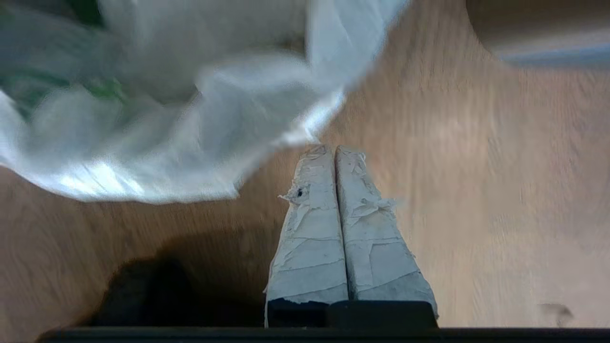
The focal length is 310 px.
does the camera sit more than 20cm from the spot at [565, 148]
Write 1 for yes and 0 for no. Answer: 1
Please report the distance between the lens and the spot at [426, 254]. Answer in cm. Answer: 46.7cm
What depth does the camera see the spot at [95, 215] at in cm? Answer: 44.8cm
